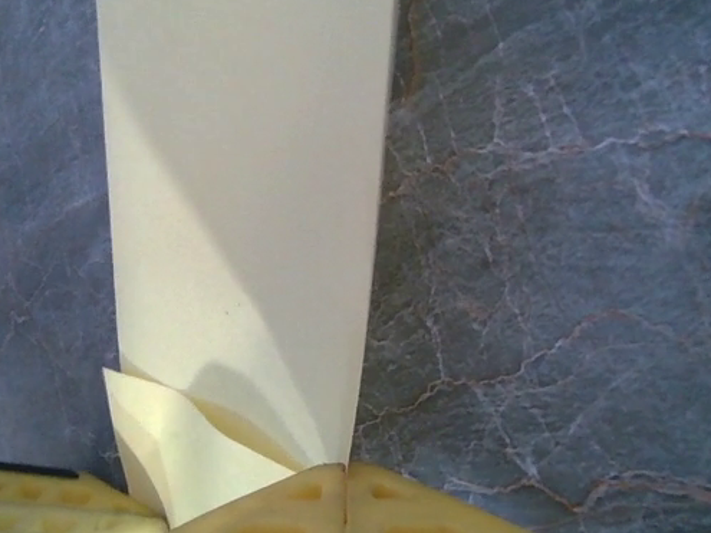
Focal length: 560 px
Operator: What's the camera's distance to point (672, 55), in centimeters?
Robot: 8.6 cm
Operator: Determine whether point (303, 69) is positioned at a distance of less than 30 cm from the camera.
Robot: yes
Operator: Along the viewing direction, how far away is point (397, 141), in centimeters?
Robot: 11.4 cm
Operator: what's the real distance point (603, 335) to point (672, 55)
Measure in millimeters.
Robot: 44 mm
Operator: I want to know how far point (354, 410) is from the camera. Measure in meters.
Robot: 0.120 m
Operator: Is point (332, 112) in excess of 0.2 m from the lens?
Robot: no
